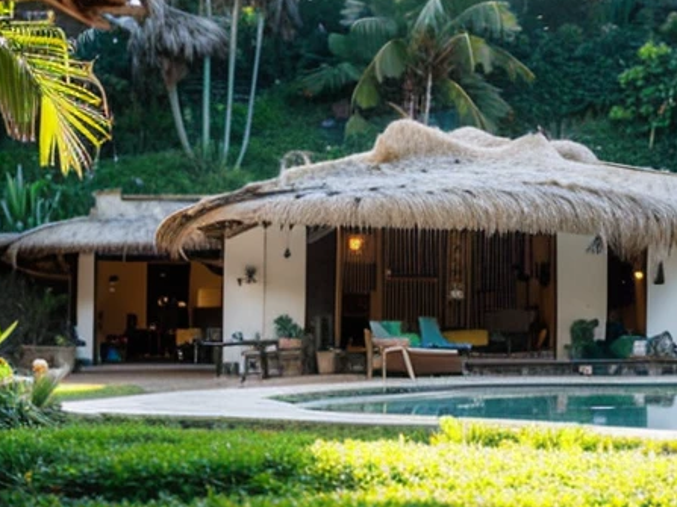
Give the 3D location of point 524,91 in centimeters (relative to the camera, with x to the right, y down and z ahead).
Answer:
(476, -414, 2976)

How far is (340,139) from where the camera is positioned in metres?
29.2

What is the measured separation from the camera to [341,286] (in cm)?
1736

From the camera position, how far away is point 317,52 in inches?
1212

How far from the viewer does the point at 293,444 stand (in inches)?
210

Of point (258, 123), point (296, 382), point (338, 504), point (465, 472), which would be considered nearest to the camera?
point (338, 504)

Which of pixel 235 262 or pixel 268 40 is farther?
pixel 268 40

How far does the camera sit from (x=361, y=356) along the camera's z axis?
15855 mm

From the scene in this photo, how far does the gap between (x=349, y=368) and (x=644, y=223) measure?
4.37 meters

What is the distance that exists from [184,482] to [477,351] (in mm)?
13811

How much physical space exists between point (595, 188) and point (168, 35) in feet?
40.8

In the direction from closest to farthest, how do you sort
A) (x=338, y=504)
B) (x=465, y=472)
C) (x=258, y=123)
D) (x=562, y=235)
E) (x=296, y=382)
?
(x=338, y=504)
(x=465, y=472)
(x=296, y=382)
(x=562, y=235)
(x=258, y=123)

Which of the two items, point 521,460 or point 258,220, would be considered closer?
point 521,460

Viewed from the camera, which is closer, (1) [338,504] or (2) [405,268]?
(1) [338,504]

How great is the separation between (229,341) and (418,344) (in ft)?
8.43

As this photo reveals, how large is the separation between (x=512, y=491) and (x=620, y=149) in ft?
81.0

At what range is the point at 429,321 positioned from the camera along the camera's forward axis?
16.4 metres

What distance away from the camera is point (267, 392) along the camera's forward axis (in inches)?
474

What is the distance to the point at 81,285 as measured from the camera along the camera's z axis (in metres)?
18.6

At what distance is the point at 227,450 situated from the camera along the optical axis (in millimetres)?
4876

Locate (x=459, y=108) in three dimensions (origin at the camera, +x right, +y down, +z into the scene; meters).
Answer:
(2.81, -3.37, 27.10)

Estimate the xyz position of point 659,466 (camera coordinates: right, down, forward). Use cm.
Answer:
(128, 85, 464)

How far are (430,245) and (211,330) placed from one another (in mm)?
3861
